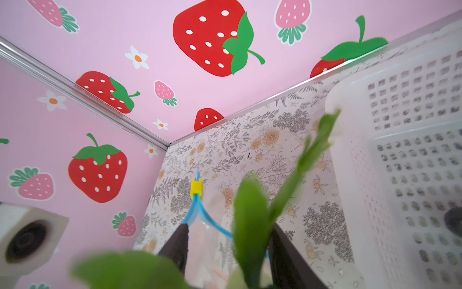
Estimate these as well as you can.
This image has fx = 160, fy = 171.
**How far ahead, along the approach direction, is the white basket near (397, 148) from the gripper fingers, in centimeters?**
13.8

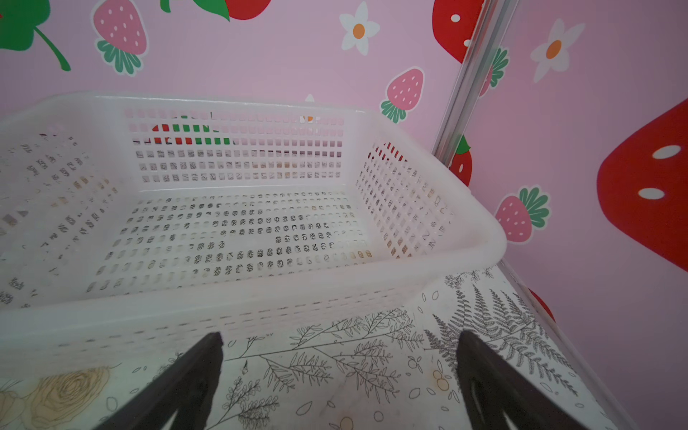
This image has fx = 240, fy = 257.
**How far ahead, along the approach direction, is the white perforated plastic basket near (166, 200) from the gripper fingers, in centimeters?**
20.4

